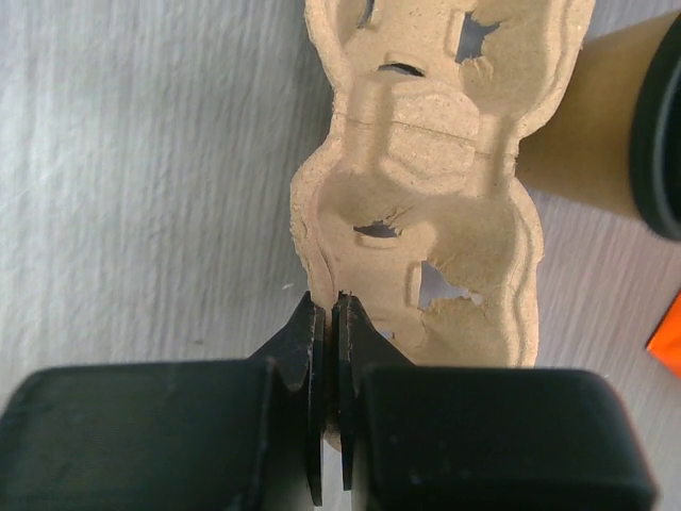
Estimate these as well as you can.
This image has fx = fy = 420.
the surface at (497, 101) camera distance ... 15.2 cm
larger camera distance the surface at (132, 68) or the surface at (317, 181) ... The surface at (132, 68)
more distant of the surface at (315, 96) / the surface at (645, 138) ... The surface at (315, 96)
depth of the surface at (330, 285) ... 12.8 cm
